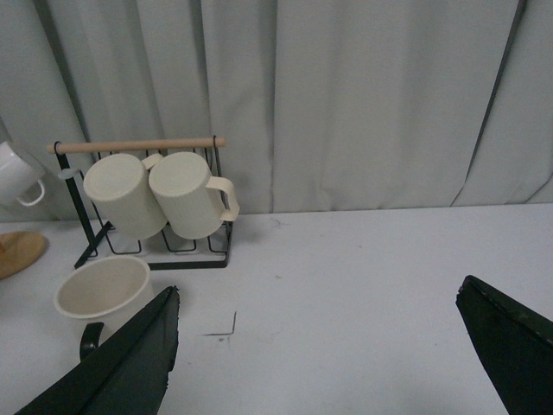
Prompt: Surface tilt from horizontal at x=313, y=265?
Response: around 0 deg

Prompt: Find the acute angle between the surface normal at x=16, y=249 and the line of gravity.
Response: around 3 deg

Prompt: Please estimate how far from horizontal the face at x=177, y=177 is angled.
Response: around 29 deg

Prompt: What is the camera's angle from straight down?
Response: around 59 deg

